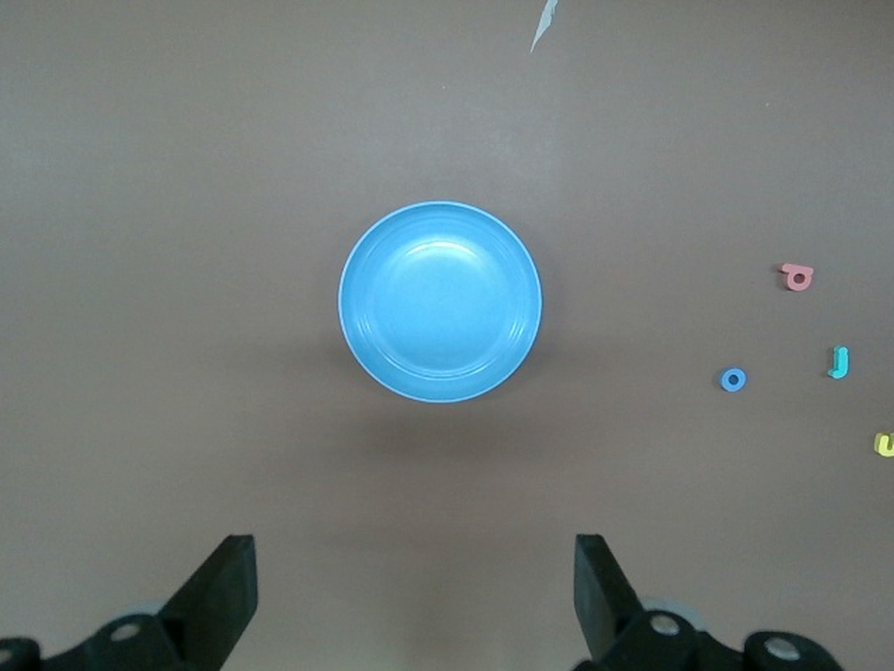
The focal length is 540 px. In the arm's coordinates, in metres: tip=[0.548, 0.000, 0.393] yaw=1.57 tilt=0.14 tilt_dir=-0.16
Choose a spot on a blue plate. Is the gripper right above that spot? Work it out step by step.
Blue plate: pixel (439, 292)
Where the gripper would land: (448, 317)
Error right in the image: about -0.009 m
Error up in the image: about 0.025 m
Image right, in the arm's axes = (cos(yaw), sin(yaw)) = (cos(1.57), sin(1.57)) = (0.001, 1.000)
Image up, in the arm's axes = (-sin(yaw), cos(yaw)) = (-1.000, 0.001)
Move = error right * image right + error up * image up = -0.009 * (0.001, 1.000) + 0.025 * (-1.000, 0.001) = (-0.025, -0.009) m
Target = tip + move = (0.548, 0.000) + (-0.025, -0.009) = (0.523, -0.009) m
Length of the move = sqrt((-0.025)^2 + (-0.009)^2) = 0.027 m
Lined up (within 0.02 m)? 0.027 >= 0.02, so no
